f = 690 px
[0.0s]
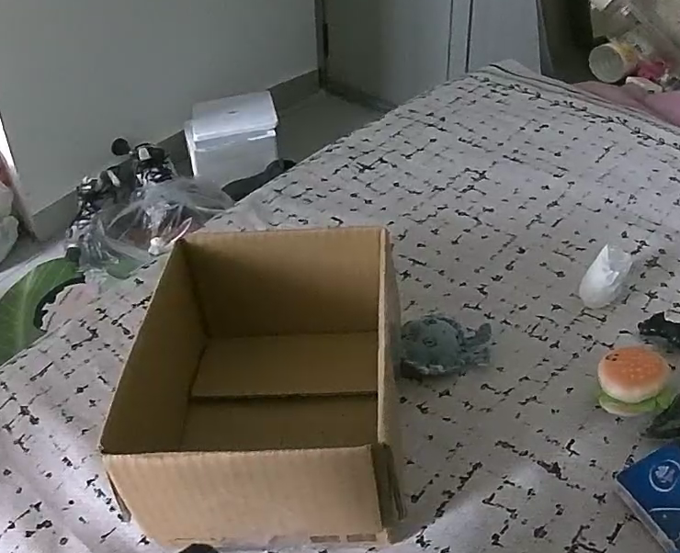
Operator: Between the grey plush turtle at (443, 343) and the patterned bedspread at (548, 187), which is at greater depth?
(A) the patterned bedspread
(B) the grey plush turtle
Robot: A
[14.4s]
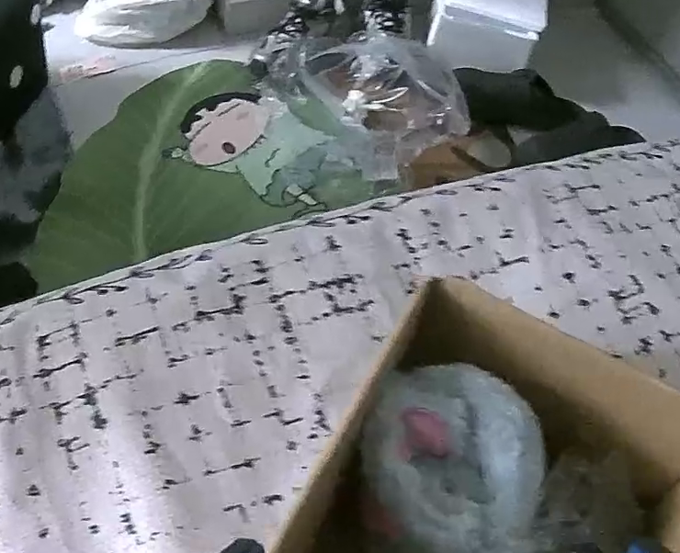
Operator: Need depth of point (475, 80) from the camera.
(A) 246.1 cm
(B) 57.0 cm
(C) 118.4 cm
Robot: C
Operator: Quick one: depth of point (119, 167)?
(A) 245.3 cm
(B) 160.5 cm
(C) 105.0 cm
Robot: C
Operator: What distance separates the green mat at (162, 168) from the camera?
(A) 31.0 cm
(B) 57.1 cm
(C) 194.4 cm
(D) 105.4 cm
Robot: D
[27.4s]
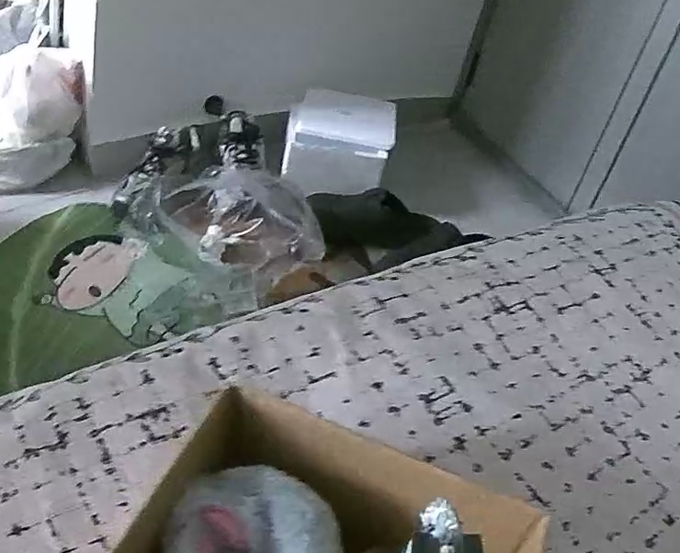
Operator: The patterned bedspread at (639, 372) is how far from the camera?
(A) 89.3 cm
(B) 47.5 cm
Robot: B
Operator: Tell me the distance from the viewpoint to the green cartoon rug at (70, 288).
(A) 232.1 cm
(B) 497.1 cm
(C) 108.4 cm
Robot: C
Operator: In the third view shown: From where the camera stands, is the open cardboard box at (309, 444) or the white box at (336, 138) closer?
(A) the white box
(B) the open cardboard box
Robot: B
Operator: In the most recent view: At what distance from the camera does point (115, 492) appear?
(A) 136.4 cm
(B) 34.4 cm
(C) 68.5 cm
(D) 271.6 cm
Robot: B
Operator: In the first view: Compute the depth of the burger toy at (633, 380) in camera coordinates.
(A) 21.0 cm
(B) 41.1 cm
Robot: B
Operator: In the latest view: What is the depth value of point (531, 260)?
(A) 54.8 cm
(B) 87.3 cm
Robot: A
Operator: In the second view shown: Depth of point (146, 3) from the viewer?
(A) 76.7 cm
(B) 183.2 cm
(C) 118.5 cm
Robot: C
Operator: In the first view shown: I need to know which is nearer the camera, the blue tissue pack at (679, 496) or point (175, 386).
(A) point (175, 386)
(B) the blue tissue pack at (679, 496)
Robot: B
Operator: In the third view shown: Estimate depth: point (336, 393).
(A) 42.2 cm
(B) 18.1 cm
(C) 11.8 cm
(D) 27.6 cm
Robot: A
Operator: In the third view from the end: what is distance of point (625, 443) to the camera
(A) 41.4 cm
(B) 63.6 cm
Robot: A
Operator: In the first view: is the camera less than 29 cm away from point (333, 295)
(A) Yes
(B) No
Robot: B
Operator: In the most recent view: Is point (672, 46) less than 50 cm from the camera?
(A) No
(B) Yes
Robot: A
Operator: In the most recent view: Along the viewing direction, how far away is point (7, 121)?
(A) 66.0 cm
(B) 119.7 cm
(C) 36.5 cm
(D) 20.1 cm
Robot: B
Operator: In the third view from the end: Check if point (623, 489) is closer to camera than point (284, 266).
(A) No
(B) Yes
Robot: B
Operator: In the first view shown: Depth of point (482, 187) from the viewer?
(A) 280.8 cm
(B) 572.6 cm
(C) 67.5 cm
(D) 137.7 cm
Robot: C
